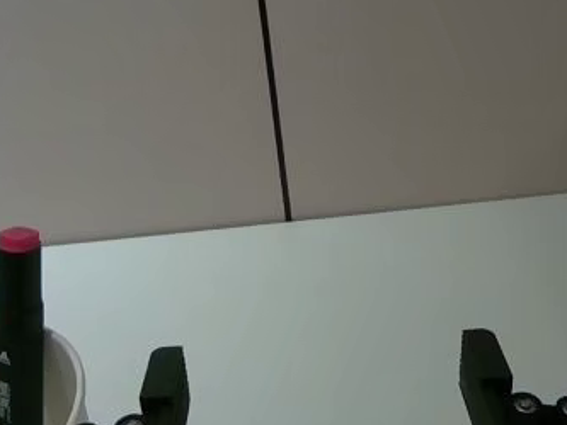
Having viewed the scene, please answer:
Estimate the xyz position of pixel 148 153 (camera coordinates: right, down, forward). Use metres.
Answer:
(-0.088, -0.039, 0.445)

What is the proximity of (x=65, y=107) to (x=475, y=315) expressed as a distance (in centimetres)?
28.4

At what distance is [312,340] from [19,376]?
191 millimetres

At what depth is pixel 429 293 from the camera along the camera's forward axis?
420mm

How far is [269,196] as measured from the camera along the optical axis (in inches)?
18.42

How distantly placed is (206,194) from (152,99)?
0.079 meters

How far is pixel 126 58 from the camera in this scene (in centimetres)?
40.5

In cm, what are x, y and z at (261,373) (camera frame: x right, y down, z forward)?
(-1.2, 9.0, 38.5)

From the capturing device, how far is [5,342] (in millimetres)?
239

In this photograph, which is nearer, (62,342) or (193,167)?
(62,342)

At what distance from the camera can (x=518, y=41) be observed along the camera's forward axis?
1.312 ft

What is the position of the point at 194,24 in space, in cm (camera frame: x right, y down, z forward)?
(-5.2, -11.2, 39.3)

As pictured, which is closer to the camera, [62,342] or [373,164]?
[62,342]

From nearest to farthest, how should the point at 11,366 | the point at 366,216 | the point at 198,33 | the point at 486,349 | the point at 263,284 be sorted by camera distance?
the point at 486,349 → the point at 11,366 → the point at 198,33 → the point at 263,284 → the point at 366,216

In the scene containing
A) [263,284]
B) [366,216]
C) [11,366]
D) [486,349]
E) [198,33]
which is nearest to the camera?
[486,349]

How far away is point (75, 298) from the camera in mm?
448

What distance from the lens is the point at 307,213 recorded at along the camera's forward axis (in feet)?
1.567

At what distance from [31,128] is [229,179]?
0.131 metres

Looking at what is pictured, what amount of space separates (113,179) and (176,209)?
0.157ft

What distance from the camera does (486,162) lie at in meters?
0.455

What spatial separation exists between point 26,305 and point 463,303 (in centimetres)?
26.7

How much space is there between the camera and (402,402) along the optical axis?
1.189 feet

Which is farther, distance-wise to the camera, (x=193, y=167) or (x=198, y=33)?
(x=193, y=167)
